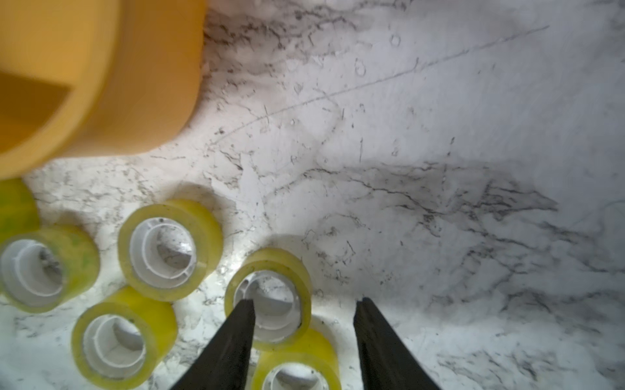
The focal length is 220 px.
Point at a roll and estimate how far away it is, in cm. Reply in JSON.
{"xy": [170, 242], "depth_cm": 13.1}
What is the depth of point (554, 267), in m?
0.121
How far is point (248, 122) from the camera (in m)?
0.123
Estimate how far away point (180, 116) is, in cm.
10.7
